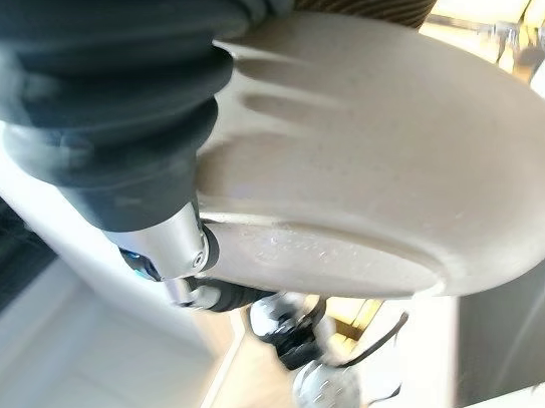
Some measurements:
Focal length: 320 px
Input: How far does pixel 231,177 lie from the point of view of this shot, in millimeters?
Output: 150 millimetres
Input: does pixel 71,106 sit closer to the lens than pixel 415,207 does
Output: yes
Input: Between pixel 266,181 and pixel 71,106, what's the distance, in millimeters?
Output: 80 millimetres
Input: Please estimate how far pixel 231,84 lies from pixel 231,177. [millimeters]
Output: 42 millimetres
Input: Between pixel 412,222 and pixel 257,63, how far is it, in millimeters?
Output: 97 millimetres
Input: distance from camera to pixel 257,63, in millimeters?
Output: 139 millimetres
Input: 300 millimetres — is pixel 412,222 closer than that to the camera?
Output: yes
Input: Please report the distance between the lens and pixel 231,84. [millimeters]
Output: 143 millimetres
